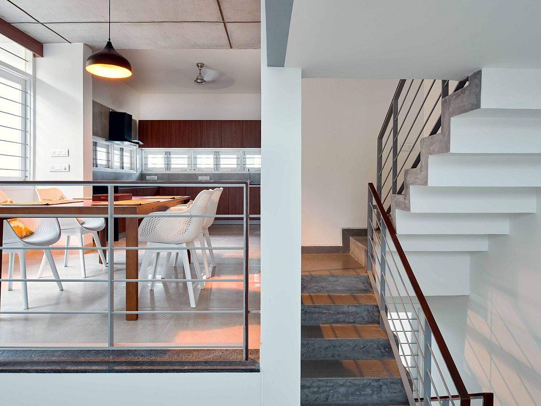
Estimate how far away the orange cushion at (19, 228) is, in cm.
268.0
